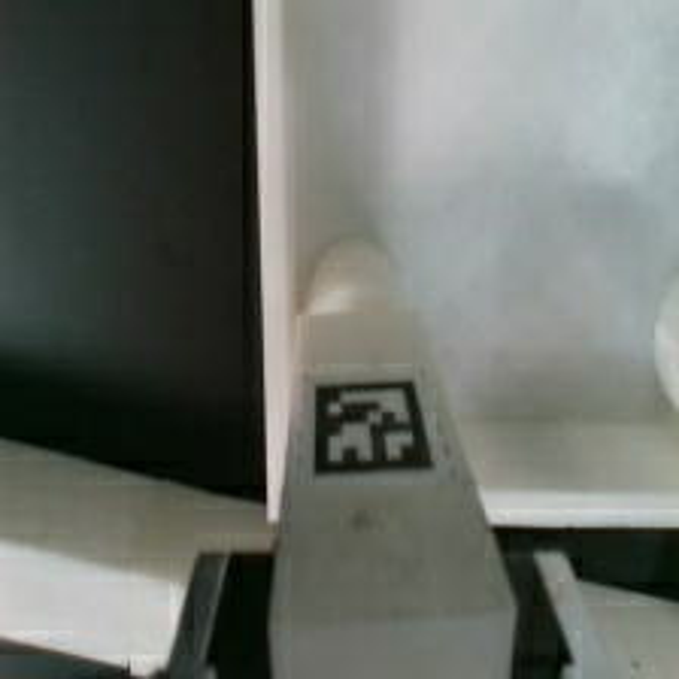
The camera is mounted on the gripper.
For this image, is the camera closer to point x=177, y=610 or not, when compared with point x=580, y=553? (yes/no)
yes
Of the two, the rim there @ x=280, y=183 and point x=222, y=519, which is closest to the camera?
The rim there @ x=280, y=183, I think.
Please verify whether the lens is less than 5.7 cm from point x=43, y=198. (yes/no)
no
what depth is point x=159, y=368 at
The camera is 15.5 cm from point x=159, y=368.
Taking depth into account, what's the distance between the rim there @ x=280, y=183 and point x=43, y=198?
Somewhere around 7.7 cm.
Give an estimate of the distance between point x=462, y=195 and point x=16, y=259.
~13.6 cm
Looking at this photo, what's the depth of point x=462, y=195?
Estimated at 14.5 cm.
